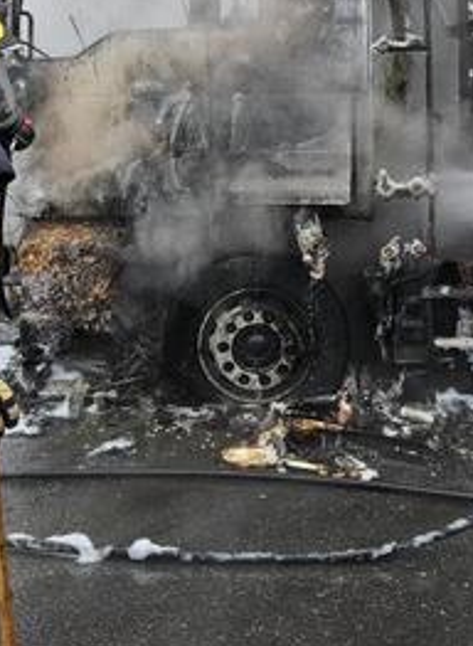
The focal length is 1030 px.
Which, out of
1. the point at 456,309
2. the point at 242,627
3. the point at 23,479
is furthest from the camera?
the point at 456,309

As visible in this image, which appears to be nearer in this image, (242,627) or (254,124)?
(242,627)

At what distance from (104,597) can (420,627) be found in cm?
108

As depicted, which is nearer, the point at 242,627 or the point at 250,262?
the point at 242,627

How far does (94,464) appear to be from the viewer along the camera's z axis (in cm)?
491

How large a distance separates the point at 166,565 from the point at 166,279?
6.17ft

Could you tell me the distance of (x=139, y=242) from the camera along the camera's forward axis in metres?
5.27

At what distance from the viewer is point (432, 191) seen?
16.4 feet

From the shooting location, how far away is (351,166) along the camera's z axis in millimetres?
4939

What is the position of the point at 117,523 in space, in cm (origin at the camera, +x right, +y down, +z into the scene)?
(-47, 80, 424)

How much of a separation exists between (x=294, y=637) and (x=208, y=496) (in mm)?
1264

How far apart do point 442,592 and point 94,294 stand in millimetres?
2438

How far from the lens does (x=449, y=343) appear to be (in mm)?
5668

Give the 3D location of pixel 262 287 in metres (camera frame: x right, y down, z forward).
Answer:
(0.13, -0.19, 5.27)

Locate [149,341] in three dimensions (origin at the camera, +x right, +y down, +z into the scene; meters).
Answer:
(-0.46, 0.09, 5.49)

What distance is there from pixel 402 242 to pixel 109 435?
69.6 inches

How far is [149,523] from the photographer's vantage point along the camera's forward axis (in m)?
4.24

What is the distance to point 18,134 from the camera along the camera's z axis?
2.68 m

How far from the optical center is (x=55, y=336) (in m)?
5.33

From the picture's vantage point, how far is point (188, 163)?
16.7ft

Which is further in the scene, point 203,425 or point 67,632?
point 203,425

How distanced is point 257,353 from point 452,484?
1.36m

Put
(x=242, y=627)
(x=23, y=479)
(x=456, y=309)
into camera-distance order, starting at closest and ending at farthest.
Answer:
(x=242, y=627), (x=23, y=479), (x=456, y=309)
